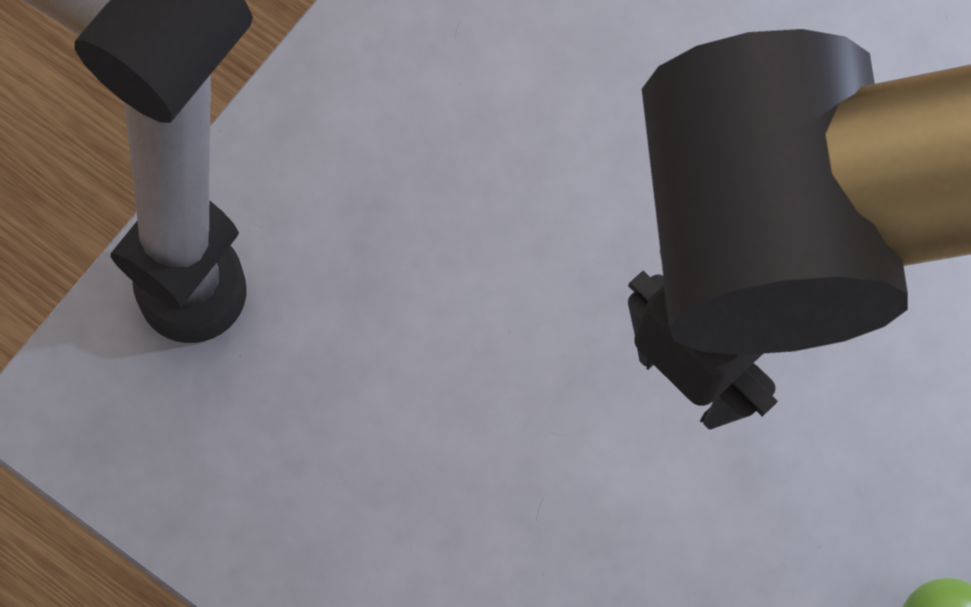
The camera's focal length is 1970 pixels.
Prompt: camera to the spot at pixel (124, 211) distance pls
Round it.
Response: Maybe 2.1 m.

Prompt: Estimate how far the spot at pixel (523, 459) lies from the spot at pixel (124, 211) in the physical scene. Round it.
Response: That's roughly 0.9 m.

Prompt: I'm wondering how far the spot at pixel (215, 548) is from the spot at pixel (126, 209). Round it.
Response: Roughly 0.8 m in a straight line.

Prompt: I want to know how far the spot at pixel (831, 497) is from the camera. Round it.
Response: It's 1.4 m away.

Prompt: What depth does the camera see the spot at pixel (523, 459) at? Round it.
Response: The camera is 1.4 m from the spot at pixel (523, 459).

